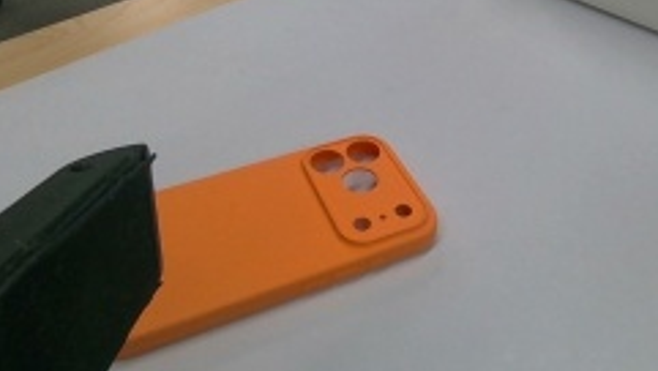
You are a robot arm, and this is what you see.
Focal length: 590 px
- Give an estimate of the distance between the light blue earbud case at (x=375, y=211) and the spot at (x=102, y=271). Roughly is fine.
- I can't see the light blue earbud case here.
- At which pixel can you see the case, and how far away, in cm?
- (x=271, y=241), 26 centimeters
